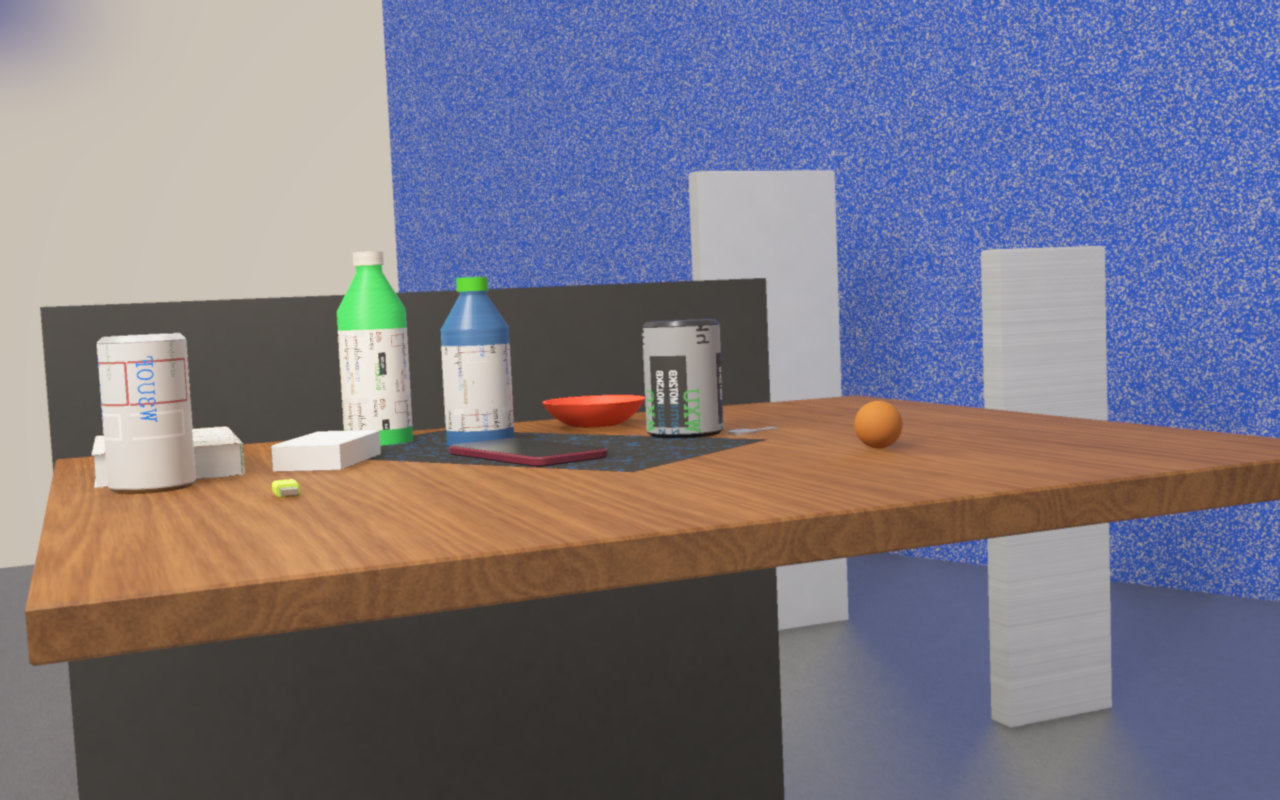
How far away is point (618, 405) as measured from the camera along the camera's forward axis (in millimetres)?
1377

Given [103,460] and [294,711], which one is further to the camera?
[294,711]

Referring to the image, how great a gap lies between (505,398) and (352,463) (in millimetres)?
178

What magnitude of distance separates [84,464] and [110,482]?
0.246 metres

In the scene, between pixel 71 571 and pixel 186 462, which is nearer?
pixel 71 571

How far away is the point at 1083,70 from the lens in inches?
159.67

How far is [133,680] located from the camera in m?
1.590

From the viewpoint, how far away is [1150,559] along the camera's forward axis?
4.044 metres

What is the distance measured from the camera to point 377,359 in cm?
130.5

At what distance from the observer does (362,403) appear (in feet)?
4.292

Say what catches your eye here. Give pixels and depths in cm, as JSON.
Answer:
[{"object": "bottle", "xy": [476, 367], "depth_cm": 125.6}, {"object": "box", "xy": [326, 451], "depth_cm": 112.6}]

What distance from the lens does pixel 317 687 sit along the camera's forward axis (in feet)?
5.494

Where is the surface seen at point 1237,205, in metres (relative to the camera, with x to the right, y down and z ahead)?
(1.692, -0.551, 3.778)

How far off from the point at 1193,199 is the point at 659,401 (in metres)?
3.102

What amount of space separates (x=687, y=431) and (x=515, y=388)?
543 mm

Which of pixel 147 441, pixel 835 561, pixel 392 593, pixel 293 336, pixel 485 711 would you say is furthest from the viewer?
pixel 835 561

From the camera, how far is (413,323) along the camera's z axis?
5.560ft

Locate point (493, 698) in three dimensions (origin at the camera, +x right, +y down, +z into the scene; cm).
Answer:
(-19.4, 39.5, 176.4)
